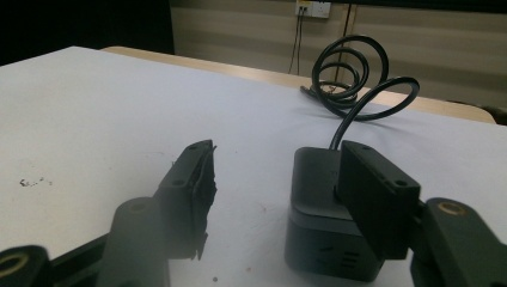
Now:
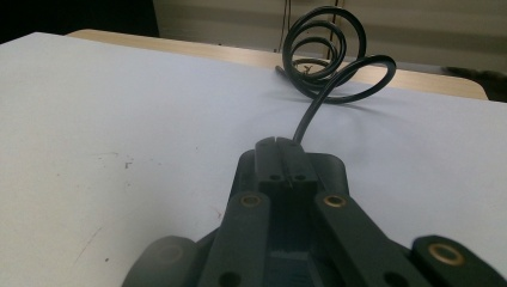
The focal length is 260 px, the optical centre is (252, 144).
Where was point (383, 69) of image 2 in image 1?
[397, 95]
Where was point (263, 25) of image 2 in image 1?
[274, 52]
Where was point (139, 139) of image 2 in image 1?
[181, 142]
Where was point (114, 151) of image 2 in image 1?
[159, 151]
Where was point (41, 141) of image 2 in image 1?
[90, 139]
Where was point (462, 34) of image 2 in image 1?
[462, 70]
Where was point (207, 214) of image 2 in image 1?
[253, 208]
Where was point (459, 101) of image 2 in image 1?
[472, 124]
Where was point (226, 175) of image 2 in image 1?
[266, 176]
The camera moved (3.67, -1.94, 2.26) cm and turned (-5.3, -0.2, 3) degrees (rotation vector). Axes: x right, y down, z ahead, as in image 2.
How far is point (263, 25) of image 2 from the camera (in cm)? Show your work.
Same point in image 1: (274, 52)
Lens distortion: small
With the camera's turn undone = (274, 52) rotated by (5.3, 0.2, -3) degrees = (270, 23)
Parallax in x = 270 - 263 = 7 px, too small to triangulate
Estimated depth ~ 135.8 cm
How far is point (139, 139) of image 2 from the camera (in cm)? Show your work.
Same point in image 1: (181, 142)
Lens distortion: small
With the camera's turn undone = (181, 142) rotated by (5.3, 0.2, -3) degrees = (181, 122)
Parallax in x = 181 - 139 = 42 px
Pixels from centre = 181 - 252 = -71 px
Depth = (focal length * move right - pixels from centre * move ahead) / parallax = (260 * 3.67 - (-71) * 2.26) / 42 = (954.2 - (-160.46)) / 42 = 1114.66 / 42 = 26.5 cm
